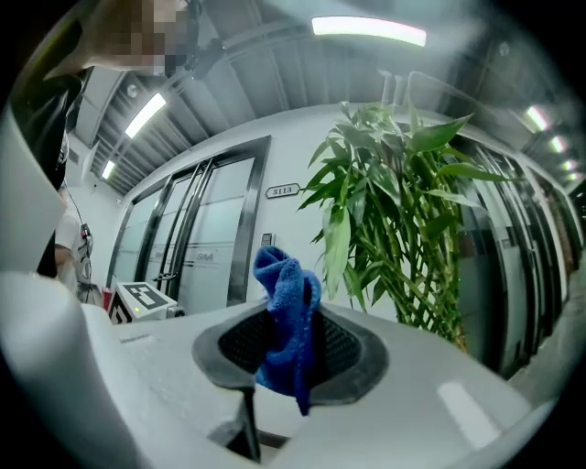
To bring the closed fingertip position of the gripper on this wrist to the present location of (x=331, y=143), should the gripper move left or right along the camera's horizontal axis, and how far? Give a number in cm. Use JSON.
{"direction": "right", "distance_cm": 12.7}

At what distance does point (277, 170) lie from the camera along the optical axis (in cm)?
109.8

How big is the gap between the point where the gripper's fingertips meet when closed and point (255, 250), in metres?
0.80

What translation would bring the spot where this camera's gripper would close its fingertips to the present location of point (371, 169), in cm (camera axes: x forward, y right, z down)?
(17.5, 18.7, -20.1)

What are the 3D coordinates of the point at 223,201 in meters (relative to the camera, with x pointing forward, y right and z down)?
(1.197, -0.656, -0.293)

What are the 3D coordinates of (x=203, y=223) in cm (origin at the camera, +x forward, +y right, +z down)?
(116.7, -85.0, -8.8)

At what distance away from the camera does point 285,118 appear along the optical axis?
148.7cm

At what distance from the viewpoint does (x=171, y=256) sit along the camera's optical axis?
1079 millimetres

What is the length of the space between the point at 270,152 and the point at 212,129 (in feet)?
5.19

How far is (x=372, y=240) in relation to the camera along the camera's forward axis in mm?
396

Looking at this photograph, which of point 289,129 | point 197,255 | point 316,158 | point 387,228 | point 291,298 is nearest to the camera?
point 291,298

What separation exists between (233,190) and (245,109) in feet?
4.78

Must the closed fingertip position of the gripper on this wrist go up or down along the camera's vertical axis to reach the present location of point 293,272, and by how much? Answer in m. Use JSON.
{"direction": "up", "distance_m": 0.025}

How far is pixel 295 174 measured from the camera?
3.392 ft

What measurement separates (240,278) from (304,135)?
1426 mm

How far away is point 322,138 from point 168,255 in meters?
1.91

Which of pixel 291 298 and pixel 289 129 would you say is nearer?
pixel 291 298

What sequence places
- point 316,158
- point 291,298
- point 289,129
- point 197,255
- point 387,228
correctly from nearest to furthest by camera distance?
1. point 291,298
2. point 387,228
3. point 316,158
4. point 197,255
5. point 289,129

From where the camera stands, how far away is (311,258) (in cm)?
76.7

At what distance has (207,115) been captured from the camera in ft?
5.12

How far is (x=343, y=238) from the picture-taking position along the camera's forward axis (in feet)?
0.75

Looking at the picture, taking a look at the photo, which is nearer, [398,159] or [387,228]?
[398,159]

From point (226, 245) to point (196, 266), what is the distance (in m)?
0.36

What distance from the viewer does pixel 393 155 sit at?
0.823 feet

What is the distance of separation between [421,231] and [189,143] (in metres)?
3.23

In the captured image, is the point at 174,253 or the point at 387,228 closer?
the point at 387,228

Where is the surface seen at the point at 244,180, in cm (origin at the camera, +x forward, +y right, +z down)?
(123.5, -47.8, -50.2)
